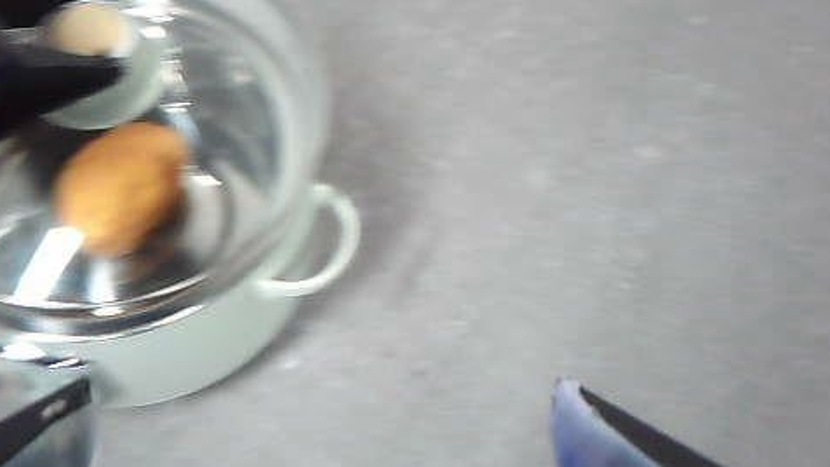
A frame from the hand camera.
In this image, is the potato seen at (117, 187) narrower than 20 cm?
[a] No
[b] Yes
b
What's the depth to the potato seen at (117, 187)?
[a] 22.3 cm
[b] 10.6 cm
[c] 46.8 cm
c
